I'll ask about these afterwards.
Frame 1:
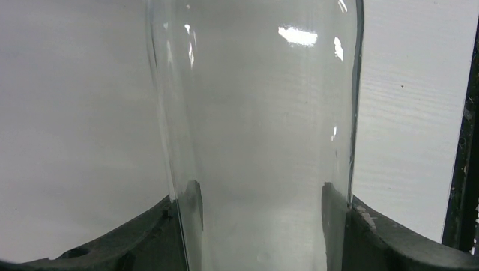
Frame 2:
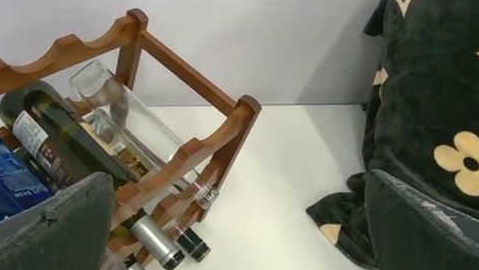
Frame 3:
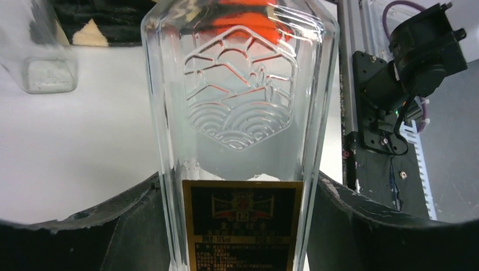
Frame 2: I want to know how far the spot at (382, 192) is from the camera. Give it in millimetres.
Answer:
129
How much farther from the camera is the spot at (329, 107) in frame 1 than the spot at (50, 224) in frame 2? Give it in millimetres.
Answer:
132
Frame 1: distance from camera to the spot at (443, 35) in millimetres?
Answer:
230
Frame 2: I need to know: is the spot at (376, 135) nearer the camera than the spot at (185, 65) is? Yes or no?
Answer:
no
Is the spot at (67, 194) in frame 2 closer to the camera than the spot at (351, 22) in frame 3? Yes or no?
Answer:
yes
